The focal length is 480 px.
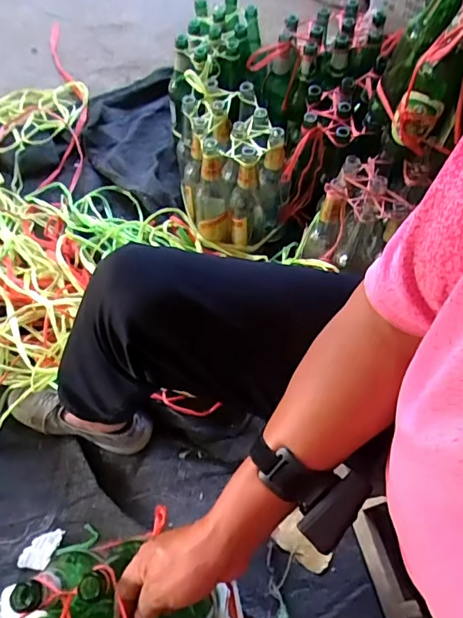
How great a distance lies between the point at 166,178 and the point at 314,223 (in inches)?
18.17

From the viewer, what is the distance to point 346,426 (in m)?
0.399

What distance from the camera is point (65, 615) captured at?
0.446 metres

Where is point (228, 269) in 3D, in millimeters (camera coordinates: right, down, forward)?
(-3, -38, 458)

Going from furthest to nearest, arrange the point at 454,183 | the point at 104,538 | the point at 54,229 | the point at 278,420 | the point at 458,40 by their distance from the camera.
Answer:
the point at 54,229 > the point at 104,538 > the point at 458,40 > the point at 278,420 > the point at 454,183

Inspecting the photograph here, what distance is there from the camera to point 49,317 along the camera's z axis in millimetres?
880

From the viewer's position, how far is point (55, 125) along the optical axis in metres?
1.223

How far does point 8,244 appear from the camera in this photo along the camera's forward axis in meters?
0.999

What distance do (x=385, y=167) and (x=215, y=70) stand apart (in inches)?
15.99

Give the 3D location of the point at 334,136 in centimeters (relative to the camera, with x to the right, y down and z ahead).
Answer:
(18.0, -30.3, 84.7)

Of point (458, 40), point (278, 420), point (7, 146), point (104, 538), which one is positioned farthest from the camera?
point (7, 146)

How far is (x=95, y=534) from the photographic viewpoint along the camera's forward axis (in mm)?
808

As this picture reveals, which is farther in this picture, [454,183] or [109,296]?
[109,296]

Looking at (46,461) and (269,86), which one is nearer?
(46,461)

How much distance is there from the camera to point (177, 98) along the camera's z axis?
105.1cm

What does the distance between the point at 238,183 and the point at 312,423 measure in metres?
0.548

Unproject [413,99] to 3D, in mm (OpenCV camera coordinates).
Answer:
(259, -299, 689)

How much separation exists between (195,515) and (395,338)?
0.591 metres

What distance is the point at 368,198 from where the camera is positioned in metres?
0.776

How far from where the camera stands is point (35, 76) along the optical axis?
1370 mm

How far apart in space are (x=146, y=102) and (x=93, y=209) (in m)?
0.385

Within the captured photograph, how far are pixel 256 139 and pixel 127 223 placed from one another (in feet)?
1.102

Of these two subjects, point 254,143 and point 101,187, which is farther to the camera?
point 101,187
